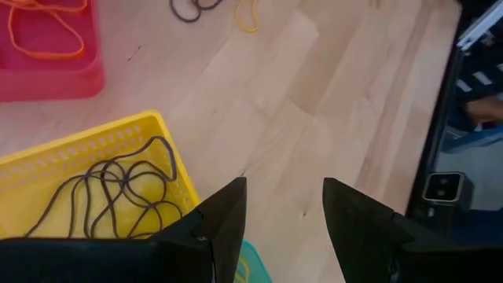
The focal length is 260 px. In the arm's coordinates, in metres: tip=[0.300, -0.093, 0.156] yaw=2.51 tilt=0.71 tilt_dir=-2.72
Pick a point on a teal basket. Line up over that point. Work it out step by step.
Teal basket: pixel (255, 270)
Where the gripper would land: (201, 200)
Gap right in the picture: about 0.039 m
Gap up in the picture: about -0.059 m
Picture right, in the arm's axes = (cos(yaw), sin(yaw)) = (cos(2.51), sin(2.51)) = (-0.807, 0.590)
Picture up, in the arm's axes = (-sin(yaw), cos(yaw)) = (-0.590, -0.807)
Move = gap right * picture right + gap up * picture up = 0.039 * (-0.807, 0.590) + (-0.059) * (-0.590, -0.807) = (0.003, 0.071) m
Target = tip + move = (0.300, -0.093) + (0.003, 0.071) = (0.303, -0.022) m
Distance to move = sqrt(0.003^2 + 0.071^2) = 0.071 m
Lined up to begin with (within 0.02 m)? 0.071 >= 0.02, so no
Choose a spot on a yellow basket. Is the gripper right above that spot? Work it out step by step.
Yellow basket: pixel (37, 168)
Where the gripper would land: (201, 200)
Gap right in the picture: about -0.131 m
Gap up in the picture: about 0.021 m
Picture right, in the arm's axes = (cos(yaw), sin(yaw)) = (cos(2.51), sin(2.51)) = (-0.807, 0.590)
Picture up, in the arm's axes = (-sin(yaw), cos(yaw)) = (-0.590, -0.807)
Move = gap right * picture right + gap up * picture up = -0.131 * (-0.807, 0.590) + 0.021 * (-0.590, -0.807) = (0.093, -0.094) m
Target = tip + move = (0.300, -0.093) + (0.093, -0.094) = (0.393, -0.187) m
Distance to move = sqrt(0.093^2 + (-0.094)^2) = 0.132 m
Lined up (within 0.02 m)? 0.132 >= 0.02, so no
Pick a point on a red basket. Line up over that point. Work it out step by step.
Red basket: pixel (35, 79)
Where the gripper would land: (201, 200)
Gap right in the picture: about -0.137 m
Gap up in the picture: about 0.086 m
Picture right, in the arm's axes = (cos(yaw), sin(yaw)) = (cos(2.51), sin(2.51)) = (-0.807, 0.590)
Picture up, in the arm's axes = (-sin(yaw), cos(yaw)) = (-0.590, -0.807)
Move = gap right * picture right + gap up * picture up = -0.137 * (-0.807, 0.590) + 0.086 * (-0.590, -0.807) = (0.060, -0.150) m
Target = tip + move = (0.300, -0.093) + (0.060, -0.150) = (0.360, -0.243) m
Distance to move = sqrt(0.060^2 + (-0.150)^2) = 0.162 m
Lined up to begin with (within 0.02 m)? 0.162 >= 0.02, so no
